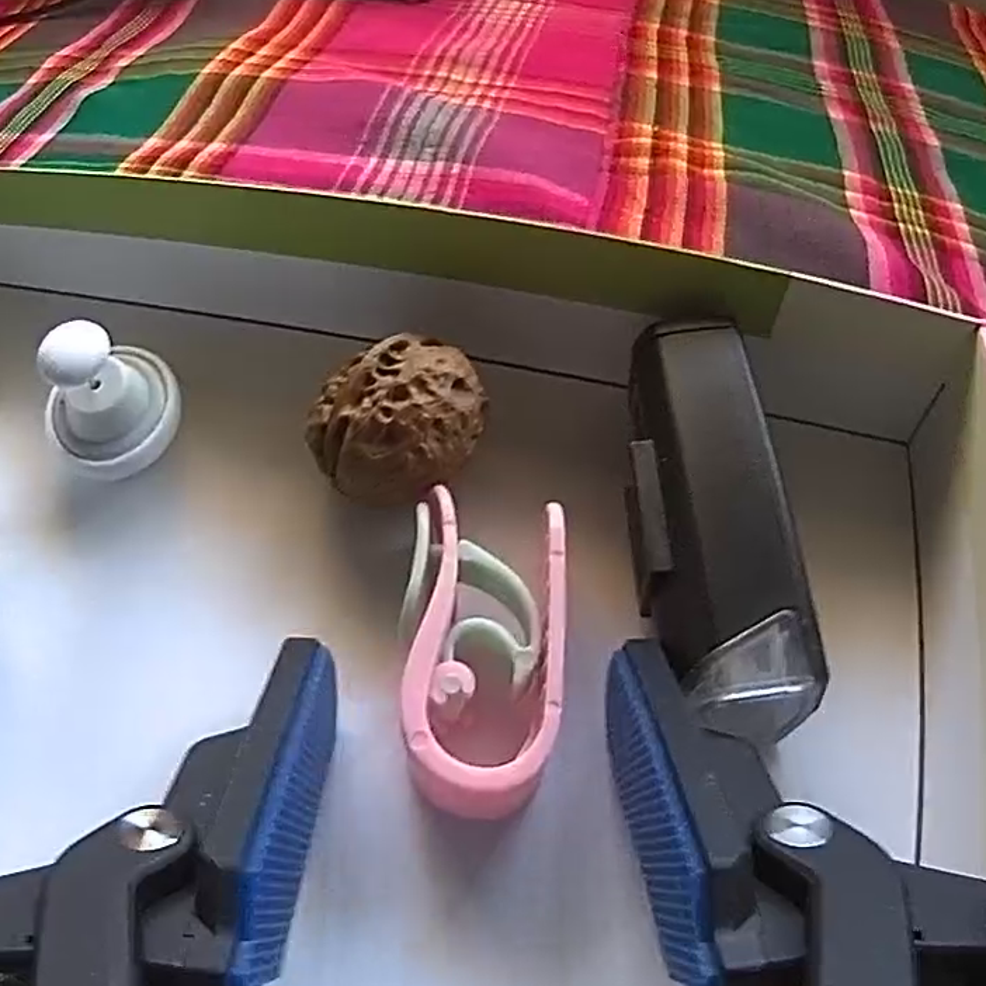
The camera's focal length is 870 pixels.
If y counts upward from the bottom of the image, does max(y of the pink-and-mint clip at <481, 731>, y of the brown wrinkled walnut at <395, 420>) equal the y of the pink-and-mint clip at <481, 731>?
no
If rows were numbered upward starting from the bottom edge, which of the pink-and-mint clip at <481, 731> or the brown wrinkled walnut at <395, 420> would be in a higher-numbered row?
the brown wrinkled walnut
